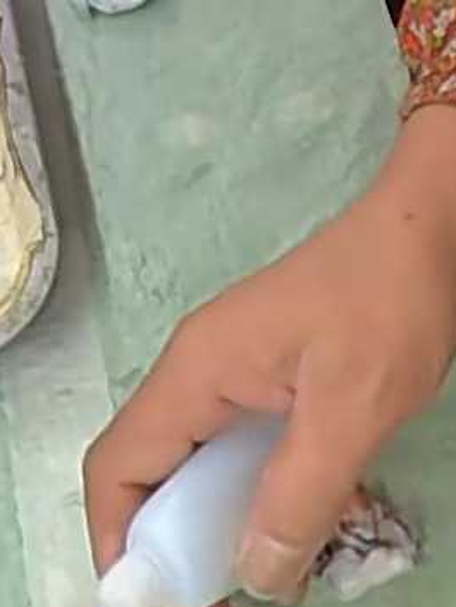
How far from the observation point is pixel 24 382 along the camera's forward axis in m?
0.384

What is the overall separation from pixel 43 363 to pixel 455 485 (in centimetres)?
15.6

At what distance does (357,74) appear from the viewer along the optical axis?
41.5 centimetres

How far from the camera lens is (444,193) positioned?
0.962 ft

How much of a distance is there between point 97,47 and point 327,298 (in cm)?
20.8

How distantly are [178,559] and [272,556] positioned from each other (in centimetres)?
2.6

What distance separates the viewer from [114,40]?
432 mm

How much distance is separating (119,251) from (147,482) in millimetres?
129

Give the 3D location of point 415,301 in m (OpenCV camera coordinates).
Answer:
(0.051, -0.001, 0.276)

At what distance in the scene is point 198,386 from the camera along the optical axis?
288 millimetres

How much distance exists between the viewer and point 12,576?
1.192 feet

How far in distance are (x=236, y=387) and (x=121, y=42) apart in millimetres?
205

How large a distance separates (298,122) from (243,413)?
16.2 centimetres

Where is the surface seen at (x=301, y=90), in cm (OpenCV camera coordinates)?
(3.1, -8.9, 41.5)

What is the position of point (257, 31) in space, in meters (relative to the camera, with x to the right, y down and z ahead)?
(0.012, -0.117, 0.425)

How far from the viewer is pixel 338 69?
418 millimetres

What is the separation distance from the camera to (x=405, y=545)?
0.349 m

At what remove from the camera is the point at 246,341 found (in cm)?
28.4
